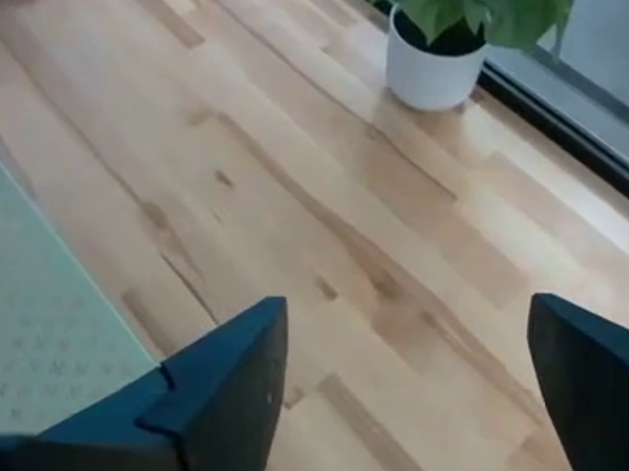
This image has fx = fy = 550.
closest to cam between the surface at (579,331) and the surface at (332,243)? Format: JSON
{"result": "surface at (579,331)"}

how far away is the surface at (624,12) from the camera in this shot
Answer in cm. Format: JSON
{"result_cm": 198.2}

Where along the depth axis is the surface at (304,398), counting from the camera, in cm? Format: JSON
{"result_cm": 39.8}

